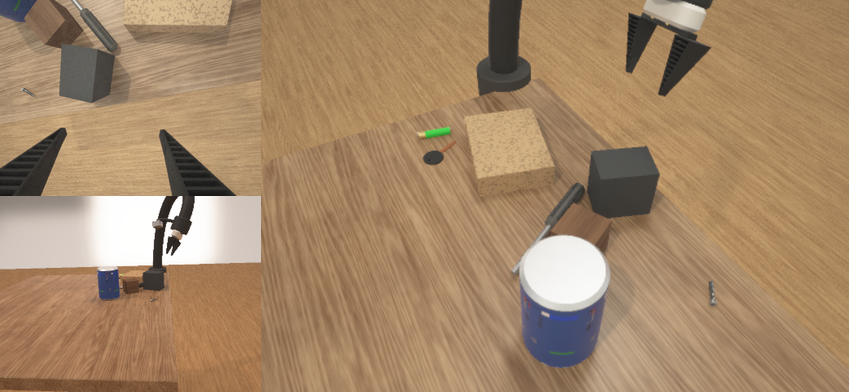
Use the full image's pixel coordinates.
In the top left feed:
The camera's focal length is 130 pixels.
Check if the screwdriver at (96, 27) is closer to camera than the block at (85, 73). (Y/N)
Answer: N
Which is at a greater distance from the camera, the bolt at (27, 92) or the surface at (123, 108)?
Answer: surface at (123, 108)
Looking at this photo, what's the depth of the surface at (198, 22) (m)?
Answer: 0.165
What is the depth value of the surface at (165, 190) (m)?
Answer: 1.085
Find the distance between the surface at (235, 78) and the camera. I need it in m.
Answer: 0.197
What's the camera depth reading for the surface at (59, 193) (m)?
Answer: 1.324
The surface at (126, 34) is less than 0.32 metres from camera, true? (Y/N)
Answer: Y
